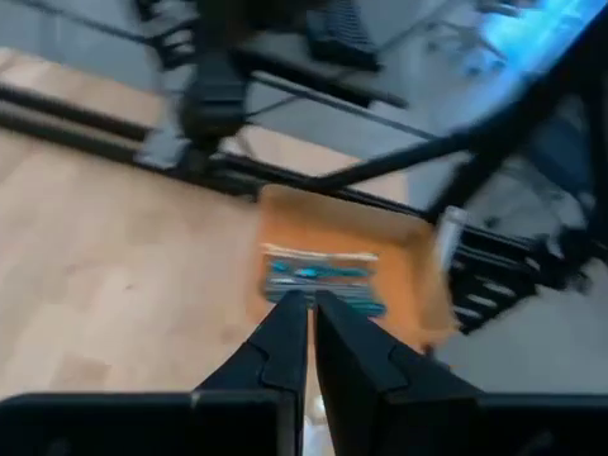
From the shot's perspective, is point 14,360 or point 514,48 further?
point 514,48

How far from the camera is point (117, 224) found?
52.4 cm

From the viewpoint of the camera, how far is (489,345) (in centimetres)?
174.0

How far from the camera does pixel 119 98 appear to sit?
2.195 ft

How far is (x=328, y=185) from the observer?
0.60 meters

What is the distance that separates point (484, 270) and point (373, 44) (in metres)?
0.52

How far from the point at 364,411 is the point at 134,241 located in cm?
50.7

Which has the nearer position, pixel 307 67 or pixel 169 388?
pixel 169 388

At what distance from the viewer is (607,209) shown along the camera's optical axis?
62.1 cm

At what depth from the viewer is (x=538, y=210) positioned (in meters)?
2.40

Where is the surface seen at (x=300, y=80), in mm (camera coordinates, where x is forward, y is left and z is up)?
(828, 8, 296)

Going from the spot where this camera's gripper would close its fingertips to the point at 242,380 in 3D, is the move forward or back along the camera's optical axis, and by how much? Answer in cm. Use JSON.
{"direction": "back", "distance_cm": 4.9}

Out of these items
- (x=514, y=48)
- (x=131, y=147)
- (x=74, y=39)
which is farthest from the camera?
(x=514, y=48)

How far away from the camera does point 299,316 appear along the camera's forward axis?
0.09 metres

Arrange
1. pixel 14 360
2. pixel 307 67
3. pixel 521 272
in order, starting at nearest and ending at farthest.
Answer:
pixel 14 360 < pixel 521 272 < pixel 307 67

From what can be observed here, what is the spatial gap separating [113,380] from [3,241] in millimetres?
221

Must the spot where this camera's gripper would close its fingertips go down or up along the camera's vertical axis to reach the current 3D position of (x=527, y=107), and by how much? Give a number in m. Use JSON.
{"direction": "up", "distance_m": 0.157}

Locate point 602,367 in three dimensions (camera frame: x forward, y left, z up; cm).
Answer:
(185.6, -127.7, -60.3)

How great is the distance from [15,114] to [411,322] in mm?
631

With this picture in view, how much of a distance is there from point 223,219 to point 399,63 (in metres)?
0.59

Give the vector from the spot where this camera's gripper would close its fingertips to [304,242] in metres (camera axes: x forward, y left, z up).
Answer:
(0.502, 0.001, -0.002)

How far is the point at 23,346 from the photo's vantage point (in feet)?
1.30

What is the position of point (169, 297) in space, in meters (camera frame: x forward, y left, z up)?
(0.487, 0.165, -0.084)

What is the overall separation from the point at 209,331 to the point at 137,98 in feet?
1.44

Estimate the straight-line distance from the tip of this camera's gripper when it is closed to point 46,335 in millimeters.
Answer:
420

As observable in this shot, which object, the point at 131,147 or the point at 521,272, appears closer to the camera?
the point at 131,147

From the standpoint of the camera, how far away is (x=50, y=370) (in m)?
0.39
